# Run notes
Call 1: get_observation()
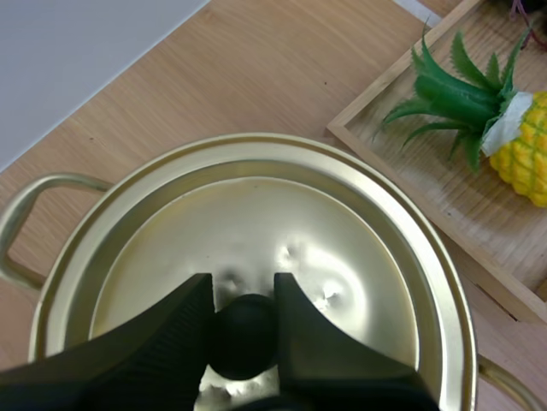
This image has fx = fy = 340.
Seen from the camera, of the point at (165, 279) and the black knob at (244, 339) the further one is the point at (165, 279).
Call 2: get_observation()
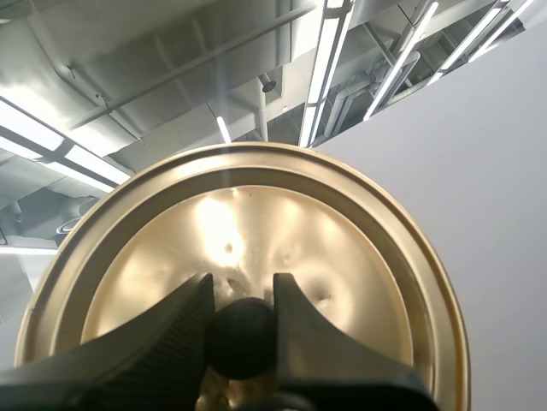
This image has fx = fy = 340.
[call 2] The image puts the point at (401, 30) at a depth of 3127 millimetres.
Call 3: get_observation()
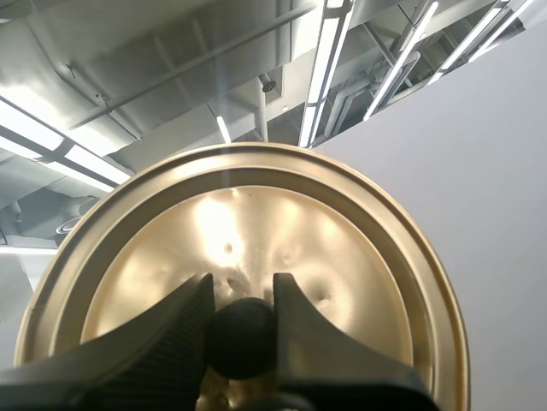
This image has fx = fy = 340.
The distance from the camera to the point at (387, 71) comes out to 3570 millimetres.
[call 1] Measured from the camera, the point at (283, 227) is 142 millimetres away.
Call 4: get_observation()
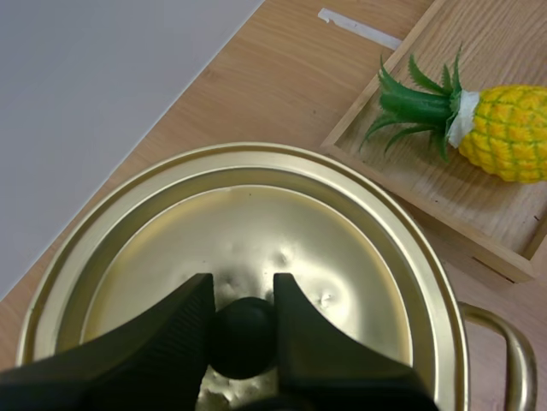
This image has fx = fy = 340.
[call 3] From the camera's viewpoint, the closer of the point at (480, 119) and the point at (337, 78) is the point at (480, 119).
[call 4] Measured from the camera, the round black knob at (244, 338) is 114 millimetres away.
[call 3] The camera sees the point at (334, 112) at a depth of 4091 millimetres.
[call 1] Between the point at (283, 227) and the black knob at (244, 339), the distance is 48 millimetres.
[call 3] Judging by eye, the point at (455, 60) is 3232 millimetres from the camera.
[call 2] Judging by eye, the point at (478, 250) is 414 millimetres from the camera.
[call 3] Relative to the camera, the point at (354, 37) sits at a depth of 3296 millimetres.
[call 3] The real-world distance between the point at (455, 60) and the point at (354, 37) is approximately 1008 millimetres.
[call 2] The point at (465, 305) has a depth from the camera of 401 millimetres.
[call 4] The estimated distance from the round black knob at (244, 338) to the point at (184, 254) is 48 millimetres.
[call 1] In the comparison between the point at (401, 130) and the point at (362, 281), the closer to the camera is the point at (362, 281).
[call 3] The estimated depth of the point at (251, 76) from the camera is 2618 millimetres.
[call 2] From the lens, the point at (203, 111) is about 2891 millimetres away.
